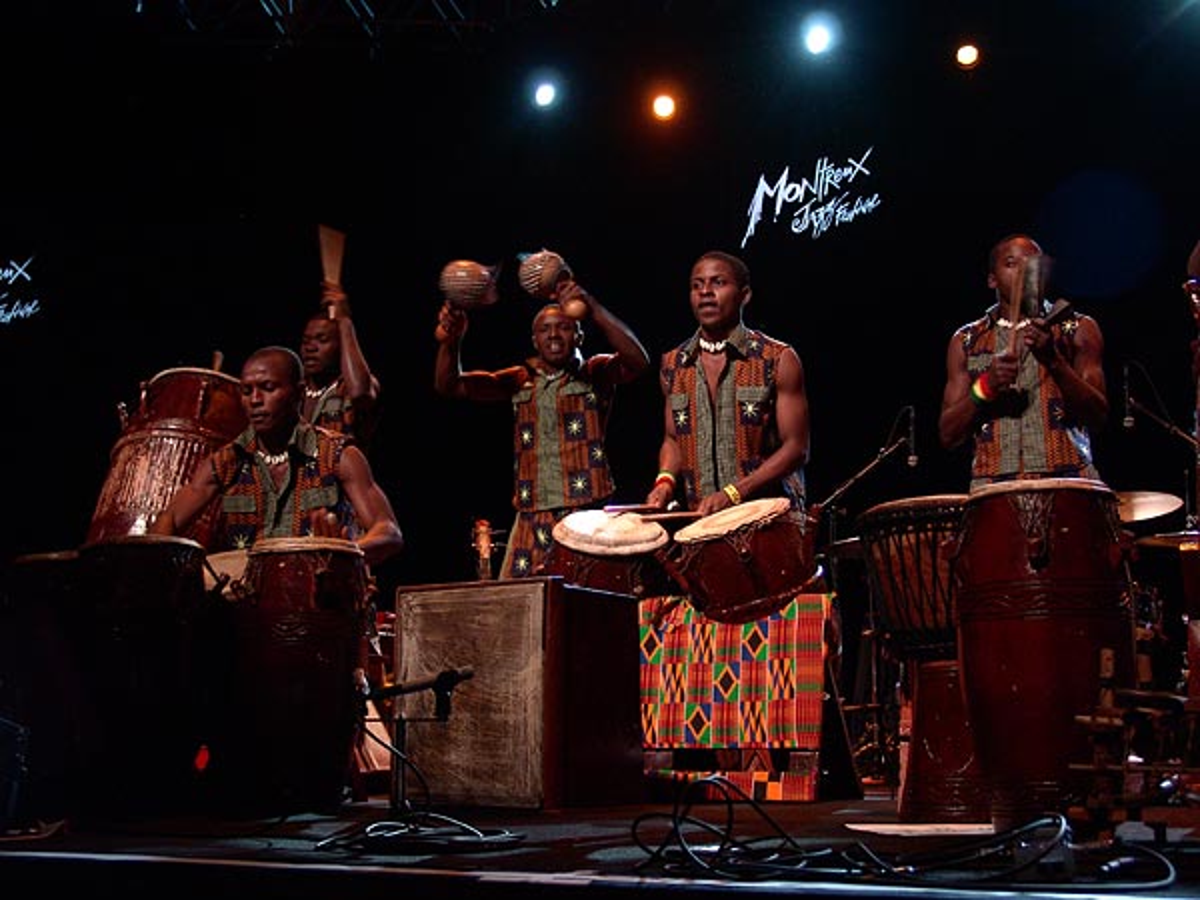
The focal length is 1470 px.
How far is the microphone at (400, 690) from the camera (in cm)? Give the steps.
Edges: (371, 699), (474, 672)
Real size parallel to the image plane: about 27.4 cm
Size in pixels = sqrt((474 - 371)^2 + (699 - 672)^2) = 106 px
Depth = focal length * real size / size in pixels = 1470 * 27.4 / 106 = 380.0 cm
